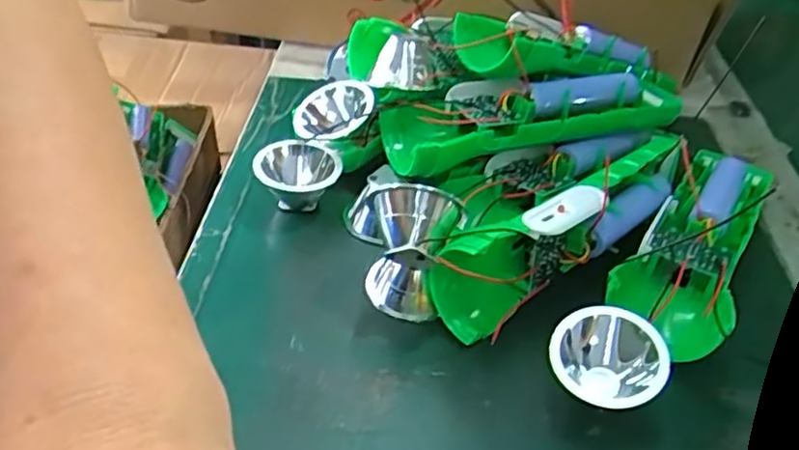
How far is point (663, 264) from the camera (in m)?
0.32
